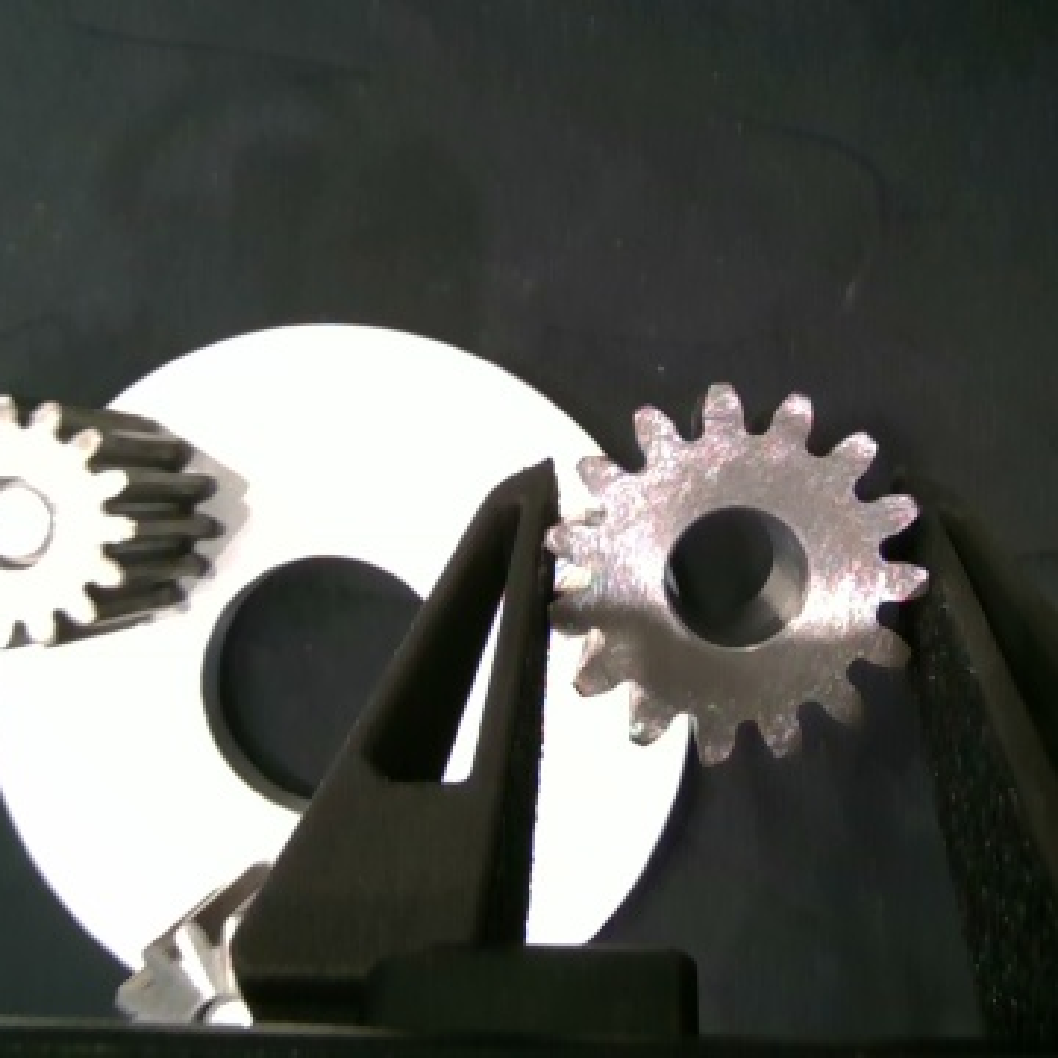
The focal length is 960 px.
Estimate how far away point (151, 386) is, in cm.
18.0
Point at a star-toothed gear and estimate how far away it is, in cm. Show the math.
Pixel: (703, 636)
Edge pixels: (719, 386), (750, 722)
Apparent size = √((750 − 719)² + (722 − 386)²) = 337 px
Actual size ≈ 3.7 cm
Depth = focal length × actual size ÷ apparent size = 960 × 3.7 ÷ 337 = 10.5 cm
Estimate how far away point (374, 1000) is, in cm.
6.2
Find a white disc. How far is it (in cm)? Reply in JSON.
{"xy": [368, 427], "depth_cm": 18.0}
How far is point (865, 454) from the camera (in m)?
0.103
